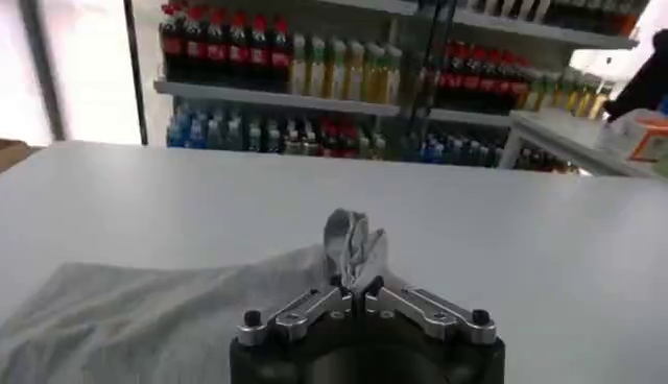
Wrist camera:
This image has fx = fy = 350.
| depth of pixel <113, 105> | 176.2 cm. |
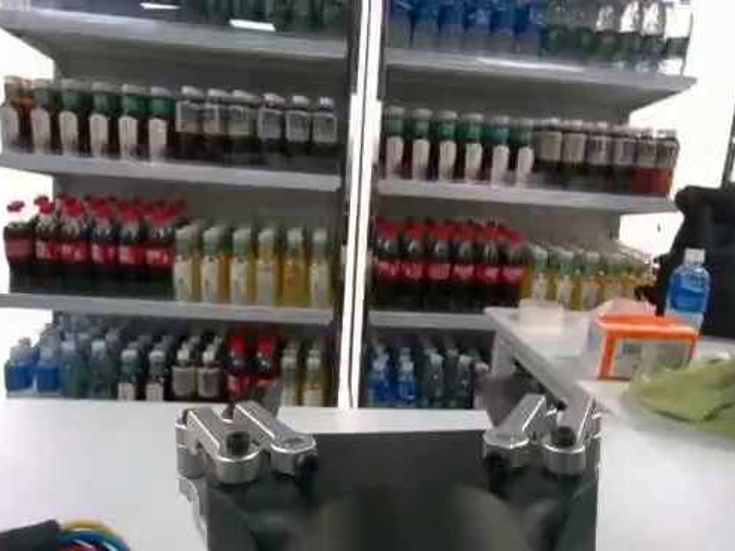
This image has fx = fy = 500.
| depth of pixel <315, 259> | 134.3 cm. |
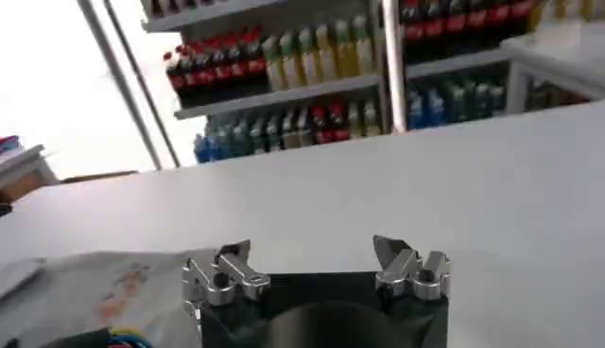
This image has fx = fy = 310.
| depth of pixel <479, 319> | 23.1 cm. |
